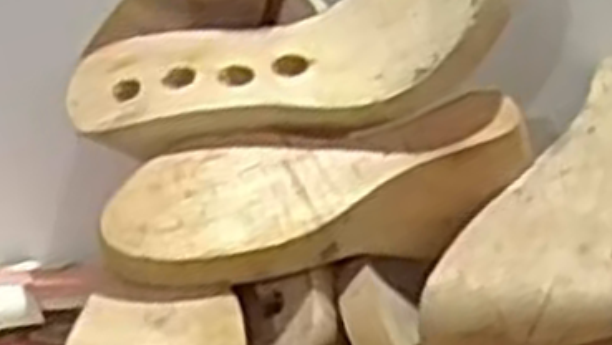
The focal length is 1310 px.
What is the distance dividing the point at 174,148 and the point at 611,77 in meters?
0.235

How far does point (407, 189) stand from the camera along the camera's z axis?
63.6cm

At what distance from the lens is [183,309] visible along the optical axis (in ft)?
1.998

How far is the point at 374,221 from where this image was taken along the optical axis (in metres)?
0.628

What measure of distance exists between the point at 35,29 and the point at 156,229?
0.192 m

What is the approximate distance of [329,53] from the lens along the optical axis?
65.3 centimetres

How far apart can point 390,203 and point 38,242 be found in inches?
10.31

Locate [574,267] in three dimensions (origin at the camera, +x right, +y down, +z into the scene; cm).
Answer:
(12.6, 4.5, 61.6)

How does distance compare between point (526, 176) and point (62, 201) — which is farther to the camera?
point (62, 201)

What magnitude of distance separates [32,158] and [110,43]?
0.127m

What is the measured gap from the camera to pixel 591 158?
66.1 centimetres

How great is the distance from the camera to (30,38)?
75.7 centimetres

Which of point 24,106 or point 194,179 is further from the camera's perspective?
point 24,106

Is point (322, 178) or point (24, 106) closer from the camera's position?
point (322, 178)

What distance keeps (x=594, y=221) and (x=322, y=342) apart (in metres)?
0.145

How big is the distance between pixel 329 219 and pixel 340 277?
0.157 ft

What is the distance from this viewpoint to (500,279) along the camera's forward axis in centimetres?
61.9

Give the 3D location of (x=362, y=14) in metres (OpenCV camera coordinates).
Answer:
(0.028, -0.080, 0.662)

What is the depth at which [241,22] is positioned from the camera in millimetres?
697

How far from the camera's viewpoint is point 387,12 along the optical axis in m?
0.657

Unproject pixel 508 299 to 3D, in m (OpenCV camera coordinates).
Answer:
(0.095, 0.060, 0.615)
